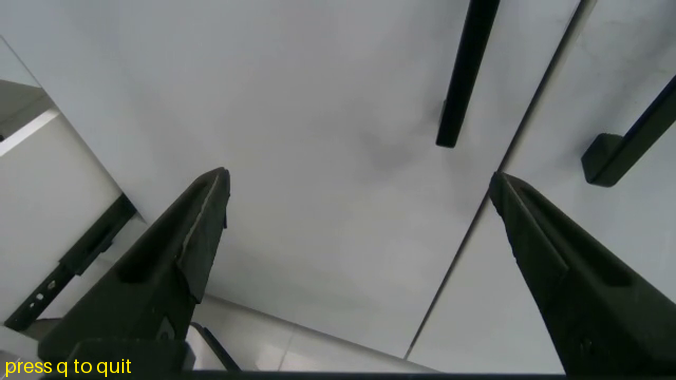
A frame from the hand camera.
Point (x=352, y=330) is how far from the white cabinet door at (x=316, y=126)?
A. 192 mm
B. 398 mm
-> B.
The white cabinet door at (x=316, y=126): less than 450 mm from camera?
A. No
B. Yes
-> B.
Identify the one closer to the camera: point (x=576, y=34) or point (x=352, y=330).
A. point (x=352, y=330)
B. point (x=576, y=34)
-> B.
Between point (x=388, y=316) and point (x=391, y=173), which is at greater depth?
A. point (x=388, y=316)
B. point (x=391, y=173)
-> A.
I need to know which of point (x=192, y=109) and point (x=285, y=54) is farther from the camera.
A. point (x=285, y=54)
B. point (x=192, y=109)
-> B.
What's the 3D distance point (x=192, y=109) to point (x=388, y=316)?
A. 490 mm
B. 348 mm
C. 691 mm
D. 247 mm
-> B.
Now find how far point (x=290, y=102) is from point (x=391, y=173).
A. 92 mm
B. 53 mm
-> A.
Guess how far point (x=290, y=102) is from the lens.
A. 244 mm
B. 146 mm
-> A.
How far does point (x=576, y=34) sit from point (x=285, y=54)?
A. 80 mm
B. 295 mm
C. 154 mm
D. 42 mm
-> C.
